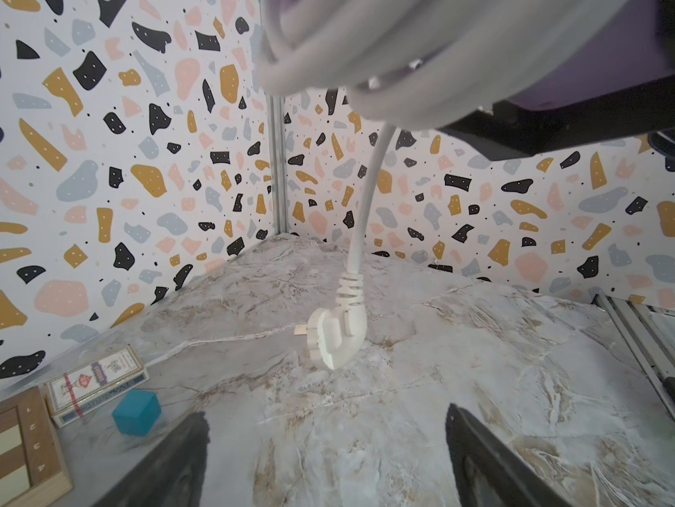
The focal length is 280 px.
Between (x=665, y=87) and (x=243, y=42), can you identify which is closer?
(x=665, y=87)

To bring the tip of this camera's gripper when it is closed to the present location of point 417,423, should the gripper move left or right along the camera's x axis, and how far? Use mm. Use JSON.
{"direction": "right", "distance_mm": 92}

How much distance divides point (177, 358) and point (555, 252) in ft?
2.290

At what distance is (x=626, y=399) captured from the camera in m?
0.361

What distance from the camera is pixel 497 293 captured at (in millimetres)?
559

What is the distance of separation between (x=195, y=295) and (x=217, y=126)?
1.046 feet

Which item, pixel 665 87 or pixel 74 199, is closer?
pixel 665 87

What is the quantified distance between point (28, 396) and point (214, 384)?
0.595 feet

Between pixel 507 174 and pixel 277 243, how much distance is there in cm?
51.6

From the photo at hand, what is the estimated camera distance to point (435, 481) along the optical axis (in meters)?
0.265

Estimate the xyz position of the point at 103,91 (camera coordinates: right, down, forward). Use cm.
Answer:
(-32.6, -21.0, 39.1)

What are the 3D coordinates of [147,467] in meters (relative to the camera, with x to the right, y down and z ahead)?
(-0.048, 0.050, 0.067)

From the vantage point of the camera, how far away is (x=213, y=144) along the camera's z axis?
22.49 inches

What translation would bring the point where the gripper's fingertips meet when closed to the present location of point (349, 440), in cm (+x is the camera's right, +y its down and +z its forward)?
(1.5, 13.0, 20.0)

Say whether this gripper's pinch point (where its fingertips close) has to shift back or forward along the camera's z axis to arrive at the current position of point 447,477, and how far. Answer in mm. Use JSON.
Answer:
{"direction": "forward", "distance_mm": 175}

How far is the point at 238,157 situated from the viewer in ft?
2.098

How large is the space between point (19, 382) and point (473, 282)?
740mm

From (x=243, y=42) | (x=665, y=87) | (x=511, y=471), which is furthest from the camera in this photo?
(x=243, y=42)

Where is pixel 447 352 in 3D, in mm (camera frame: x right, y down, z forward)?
(159, 136, 414)

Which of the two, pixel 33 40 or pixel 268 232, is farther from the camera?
pixel 268 232

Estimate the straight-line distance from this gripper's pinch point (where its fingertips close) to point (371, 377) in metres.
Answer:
0.295

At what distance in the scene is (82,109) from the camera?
14.64 inches

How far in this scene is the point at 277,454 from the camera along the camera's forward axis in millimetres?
276

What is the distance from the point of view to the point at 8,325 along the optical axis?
0.336 meters

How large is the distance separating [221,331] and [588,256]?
683mm

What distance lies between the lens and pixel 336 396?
13.34 inches

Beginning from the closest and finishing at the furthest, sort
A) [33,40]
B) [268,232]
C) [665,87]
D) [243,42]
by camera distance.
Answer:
[665,87], [33,40], [243,42], [268,232]
